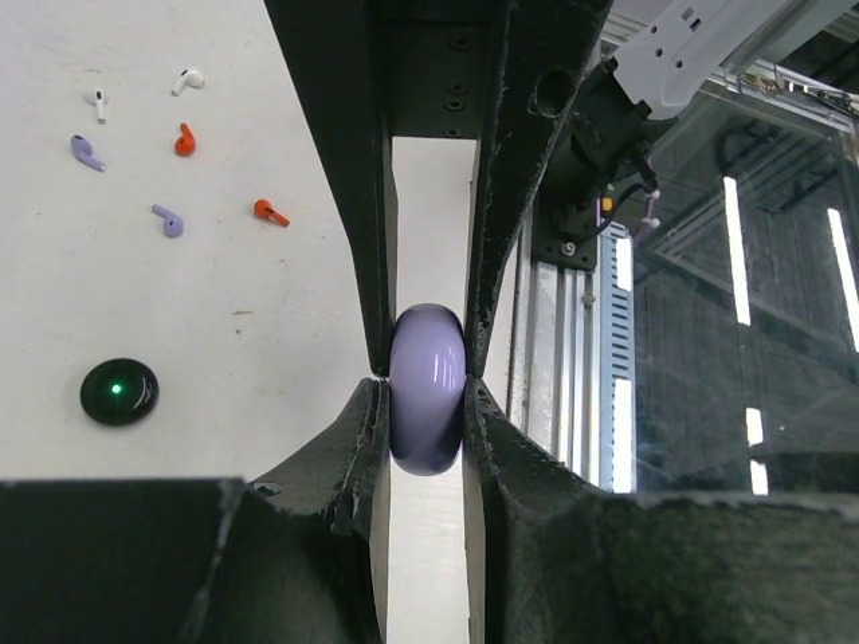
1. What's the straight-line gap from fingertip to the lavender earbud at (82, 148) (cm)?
43.2
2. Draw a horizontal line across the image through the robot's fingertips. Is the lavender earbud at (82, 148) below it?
no
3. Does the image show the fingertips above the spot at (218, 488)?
yes
